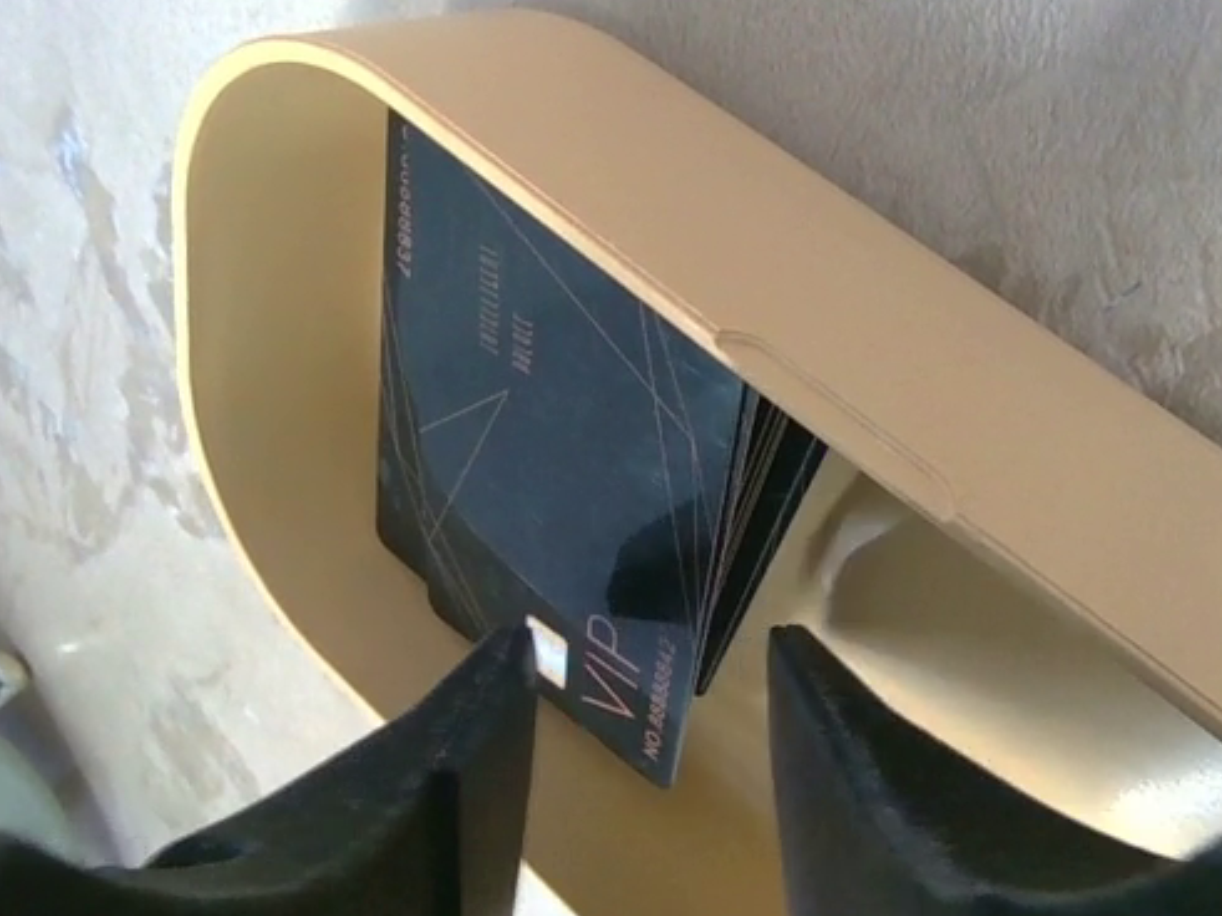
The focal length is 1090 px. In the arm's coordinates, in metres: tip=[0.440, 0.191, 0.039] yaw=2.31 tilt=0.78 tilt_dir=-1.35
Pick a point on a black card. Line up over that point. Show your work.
Black card: pixel (593, 471)
Spot straight below the gripper: (652, 647)
Gap right in the picture ≈ -0.008 m
Gap up in the picture ≈ 0.025 m
Picture right, in the arm's axes = (cos(yaw), sin(yaw)) = (cos(2.31), sin(2.31)) = (-0.674, 0.739)
Picture up, in the arm's axes = (-sin(yaw), cos(yaw)) = (-0.739, -0.674)
Move = gap right × picture right + gap up × picture up = -0.008 × (-0.674, 0.739) + 0.025 × (-0.739, -0.674) = (-0.013, -0.023) m
Target = tip + move = (0.440, 0.191) + (-0.013, -0.023) = (0.427, 0.168) m
Distance to move = √((-0.013)² + (-0.023)²) = 0.026 m
Already lined up (within 0.02 m)? 0.026 ≥ 0.02, so no
